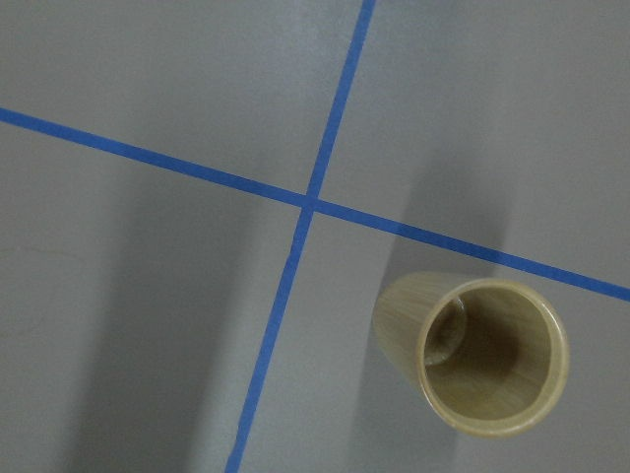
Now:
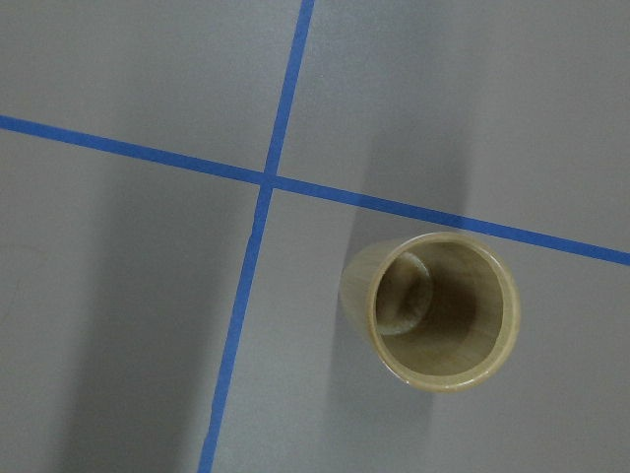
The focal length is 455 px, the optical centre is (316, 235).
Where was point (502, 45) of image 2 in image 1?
[550, 84]
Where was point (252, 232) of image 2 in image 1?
[290, 253]
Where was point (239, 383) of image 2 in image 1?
[267, 403]
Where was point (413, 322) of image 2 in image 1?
[445, 355]
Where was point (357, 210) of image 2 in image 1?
[396, 238]
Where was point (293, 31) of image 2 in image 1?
[345, 56]
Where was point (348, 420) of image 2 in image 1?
[373, 447]
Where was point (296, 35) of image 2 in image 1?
[347, 62]
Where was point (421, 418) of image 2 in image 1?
[445, 450]
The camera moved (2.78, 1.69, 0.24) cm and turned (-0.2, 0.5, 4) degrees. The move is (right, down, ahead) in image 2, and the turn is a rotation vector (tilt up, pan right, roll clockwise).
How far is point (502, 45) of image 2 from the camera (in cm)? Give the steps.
Match in image 1: (550, 84)
Lens distortion: small
Corrected for the turn = (550, 84) rotated by (0.2, -0.5, -4) degrees = (534, 67)
Disparity in x = 534 - 502 = 32 px
Pixels from centre = 534 - 316 = 218 px
Depth = (focal length * move right - pixels from centre * move ahead) / disparity = (455 * 2.78 - 218 * 0.24) / 32 = (1264.9 - 52.32) / 32 = 1212.58 / 32 = 37.9 cm
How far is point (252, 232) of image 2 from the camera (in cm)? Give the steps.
Match in image 1: (290, 253)
Lens distortion: small
Corrected for the turn = (290, 253) rotated by (0.2, -0.5, -4) degrees = (287, 253)
Disparity in x = 287 - 252 = 35 px
Pixels from centre = 287 - 316 = -29 px
Depth = (focal length * move right - pixels from centre * move ahead) / disparity = (455 * 2.78 - (-29) * 0.24) / 35 = (1264.9 - (-6.96)) / 35 = 1271.86 / 35 = 36.3 cm
